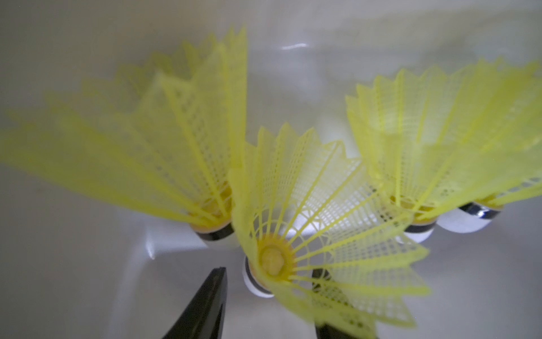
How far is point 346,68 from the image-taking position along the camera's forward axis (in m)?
0.081

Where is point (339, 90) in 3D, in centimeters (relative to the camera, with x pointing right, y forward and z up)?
(3.2, 8.5, 3.3)

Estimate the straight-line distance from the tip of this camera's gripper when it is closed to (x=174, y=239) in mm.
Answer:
55

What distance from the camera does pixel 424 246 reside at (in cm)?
13.3

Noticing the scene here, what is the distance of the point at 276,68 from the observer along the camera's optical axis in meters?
0.078

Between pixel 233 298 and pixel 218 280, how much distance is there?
50 mm

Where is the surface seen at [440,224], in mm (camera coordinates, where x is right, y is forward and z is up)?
(101, 111, -30)

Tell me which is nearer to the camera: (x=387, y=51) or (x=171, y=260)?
(x=387, y=51)

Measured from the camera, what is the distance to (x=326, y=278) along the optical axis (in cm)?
8.3

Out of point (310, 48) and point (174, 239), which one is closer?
point (310, 48)

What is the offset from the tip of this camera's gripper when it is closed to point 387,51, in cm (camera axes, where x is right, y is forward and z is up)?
(4.9, -1.7, 9.6)

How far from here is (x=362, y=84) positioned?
3.26 inches

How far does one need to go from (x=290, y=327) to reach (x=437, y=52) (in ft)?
0.497

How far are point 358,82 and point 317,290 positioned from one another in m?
0.087

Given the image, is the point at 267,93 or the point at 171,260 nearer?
the point at 267,93

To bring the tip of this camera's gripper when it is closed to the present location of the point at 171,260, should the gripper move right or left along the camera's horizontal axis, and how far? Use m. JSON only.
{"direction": "left", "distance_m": 0.055}

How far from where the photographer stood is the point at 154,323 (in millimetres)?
95

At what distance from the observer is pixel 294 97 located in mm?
85

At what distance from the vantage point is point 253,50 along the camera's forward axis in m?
0.073

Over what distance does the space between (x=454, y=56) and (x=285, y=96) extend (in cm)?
7.5

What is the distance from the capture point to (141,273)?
0.097 m

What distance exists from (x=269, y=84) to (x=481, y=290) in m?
0.178

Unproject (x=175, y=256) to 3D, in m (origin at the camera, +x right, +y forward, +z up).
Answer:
(-0.053, 0.108, -0.047)

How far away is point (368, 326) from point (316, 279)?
0.085 feet
